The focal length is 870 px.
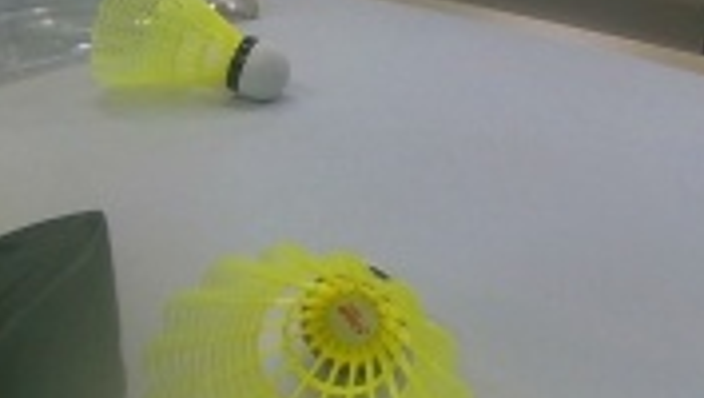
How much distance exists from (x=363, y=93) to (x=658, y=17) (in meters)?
1.126

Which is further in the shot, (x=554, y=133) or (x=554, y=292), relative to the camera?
(x=554, y=133)

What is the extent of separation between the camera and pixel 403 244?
0.944ft

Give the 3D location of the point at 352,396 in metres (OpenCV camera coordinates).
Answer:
(0.001, 0.042, 0.184)

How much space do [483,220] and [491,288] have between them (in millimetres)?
43

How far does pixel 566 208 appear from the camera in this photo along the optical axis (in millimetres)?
309

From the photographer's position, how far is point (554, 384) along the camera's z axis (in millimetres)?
223

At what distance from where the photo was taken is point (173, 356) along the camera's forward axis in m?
0.181

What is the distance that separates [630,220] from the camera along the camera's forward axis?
0.301 m

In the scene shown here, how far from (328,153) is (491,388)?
0.153 m

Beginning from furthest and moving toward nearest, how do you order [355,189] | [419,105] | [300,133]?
[419,105] → [300,133] → [355,189]

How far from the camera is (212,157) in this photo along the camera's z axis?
35.0 centimetres

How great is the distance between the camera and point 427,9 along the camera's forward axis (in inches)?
21.35

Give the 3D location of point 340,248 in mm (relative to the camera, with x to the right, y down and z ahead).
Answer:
(-3, 16, 286)

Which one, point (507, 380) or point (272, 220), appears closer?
point (507, 380)

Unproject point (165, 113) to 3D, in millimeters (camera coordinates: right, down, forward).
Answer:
(-80, -37, 388)

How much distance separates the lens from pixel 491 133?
1.219 feet

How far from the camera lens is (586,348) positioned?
23.6 cm

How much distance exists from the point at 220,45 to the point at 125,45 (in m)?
0.042

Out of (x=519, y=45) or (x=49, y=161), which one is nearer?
(x=49, y=161)

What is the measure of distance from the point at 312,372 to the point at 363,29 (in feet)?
1.137

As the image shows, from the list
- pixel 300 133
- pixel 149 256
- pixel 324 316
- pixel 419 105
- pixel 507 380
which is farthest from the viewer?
pixel 419 105

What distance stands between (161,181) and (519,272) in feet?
0.459
